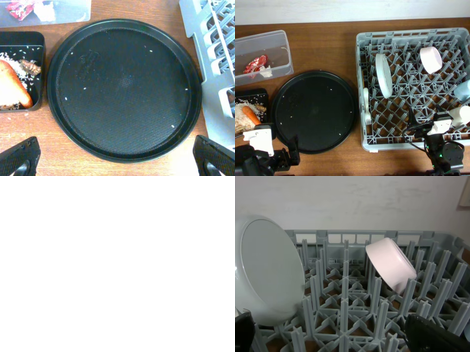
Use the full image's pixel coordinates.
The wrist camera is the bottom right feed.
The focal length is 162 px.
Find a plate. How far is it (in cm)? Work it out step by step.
Position in the image: (262, 270)
Endpoints: (242, 218), (279, 323)
Apparent size = √((279 - 242)² + (323 - 218)²) = 111 px
Real size ≈ 15.6 cm
Distance from the camera = focal length × real size / apparent size = 162 × 15.6 / 111 = 22.8 cm
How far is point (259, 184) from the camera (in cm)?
54.9
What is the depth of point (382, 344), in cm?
24.4
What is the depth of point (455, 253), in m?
0.391
